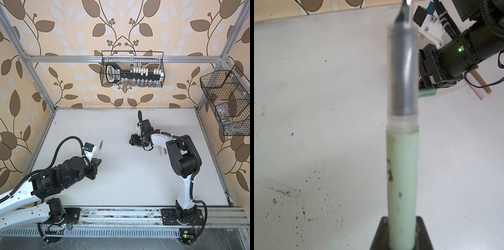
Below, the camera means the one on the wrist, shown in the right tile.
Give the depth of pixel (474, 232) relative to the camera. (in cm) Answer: About 26.7 cm.
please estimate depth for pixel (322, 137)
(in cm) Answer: About 34.4 cm.
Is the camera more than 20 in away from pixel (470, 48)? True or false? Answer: False.
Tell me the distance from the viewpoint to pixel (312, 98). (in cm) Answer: About 38.7 cm.
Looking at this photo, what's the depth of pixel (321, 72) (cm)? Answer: About 42.1 cm.
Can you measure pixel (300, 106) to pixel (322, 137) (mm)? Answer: About 84 mm.
